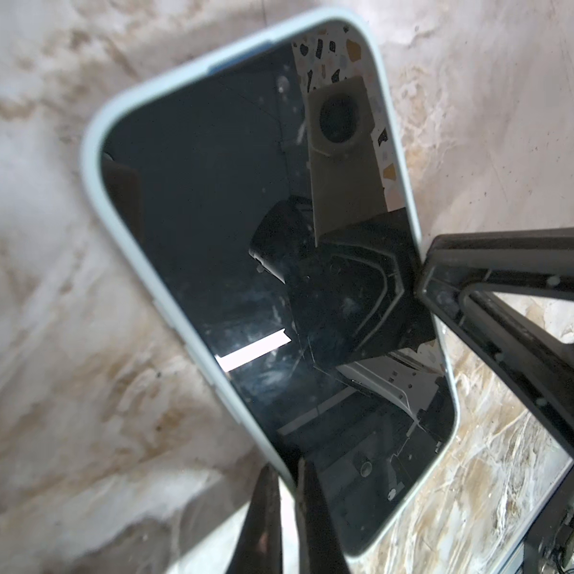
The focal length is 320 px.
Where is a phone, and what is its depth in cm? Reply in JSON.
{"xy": [246, 172], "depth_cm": 7.5}
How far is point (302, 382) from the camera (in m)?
0.09
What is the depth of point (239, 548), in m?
0.06
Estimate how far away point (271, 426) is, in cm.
9.0
